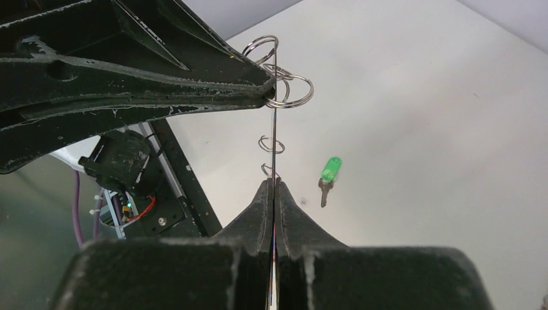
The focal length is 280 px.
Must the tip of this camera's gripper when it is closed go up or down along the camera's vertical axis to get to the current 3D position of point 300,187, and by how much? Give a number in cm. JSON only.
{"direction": "down", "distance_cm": 4.0}

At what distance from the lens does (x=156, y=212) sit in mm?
485

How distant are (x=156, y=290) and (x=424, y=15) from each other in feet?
2.543

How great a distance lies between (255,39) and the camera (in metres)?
0.655

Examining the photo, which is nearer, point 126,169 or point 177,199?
point 126,169

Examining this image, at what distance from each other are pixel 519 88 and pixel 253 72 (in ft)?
2.031

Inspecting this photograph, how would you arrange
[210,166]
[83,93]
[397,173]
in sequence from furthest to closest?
[210,166] > [397,173] > [83,93]

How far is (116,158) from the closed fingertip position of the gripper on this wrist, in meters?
0.335

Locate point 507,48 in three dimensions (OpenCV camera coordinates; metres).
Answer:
(0.471, -0.218, 0.562)

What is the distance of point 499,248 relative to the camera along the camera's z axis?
406 mm

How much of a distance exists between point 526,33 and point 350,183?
0.490 metres

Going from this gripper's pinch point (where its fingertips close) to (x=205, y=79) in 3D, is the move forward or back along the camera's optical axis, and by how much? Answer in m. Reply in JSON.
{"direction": "back", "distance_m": 0.033}

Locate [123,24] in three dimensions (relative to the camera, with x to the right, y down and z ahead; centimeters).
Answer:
(-7.1, -6.0, 12.7)

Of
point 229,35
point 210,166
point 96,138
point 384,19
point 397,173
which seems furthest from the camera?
point 229,35

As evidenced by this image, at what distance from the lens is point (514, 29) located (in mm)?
575

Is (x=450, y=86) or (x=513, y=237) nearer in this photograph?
(x=513, y=237)

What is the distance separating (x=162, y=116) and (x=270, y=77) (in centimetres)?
5.2

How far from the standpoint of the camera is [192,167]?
0.530 metres

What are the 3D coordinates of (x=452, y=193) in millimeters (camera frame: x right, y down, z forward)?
(287, 62, 449)

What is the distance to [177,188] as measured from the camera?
0.510 m

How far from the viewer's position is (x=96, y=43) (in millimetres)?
123

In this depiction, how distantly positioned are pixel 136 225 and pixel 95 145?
0.541 feet

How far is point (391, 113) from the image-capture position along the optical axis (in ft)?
1.732

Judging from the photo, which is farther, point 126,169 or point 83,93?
point 126,169

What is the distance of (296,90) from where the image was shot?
22.85 inches

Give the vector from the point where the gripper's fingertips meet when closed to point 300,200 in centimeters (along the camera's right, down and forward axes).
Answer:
(4.2, 6.0, 32.6)

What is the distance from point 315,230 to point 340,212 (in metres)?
0.394
